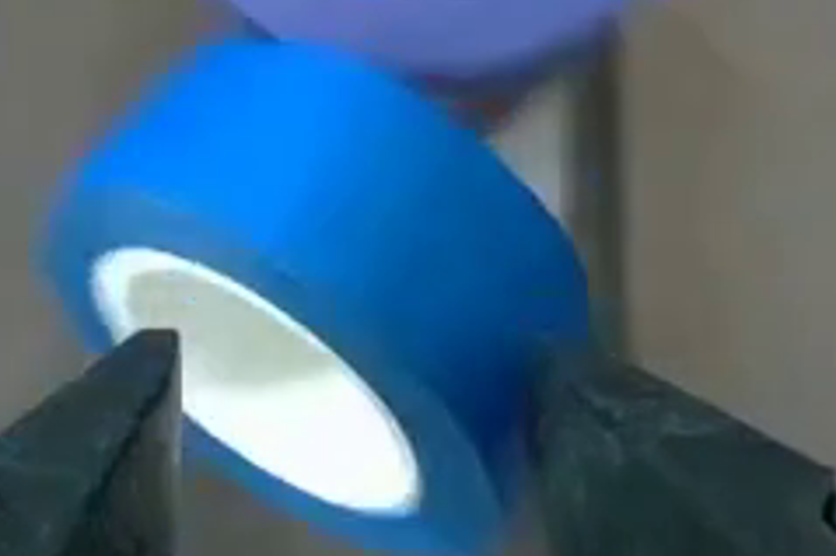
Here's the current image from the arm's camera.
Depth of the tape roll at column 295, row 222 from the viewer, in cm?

The tape roll at column 295, row 222 sits about 10.0 centimetres away.

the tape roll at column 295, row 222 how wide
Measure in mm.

About 48 millimetres, judging by the image.

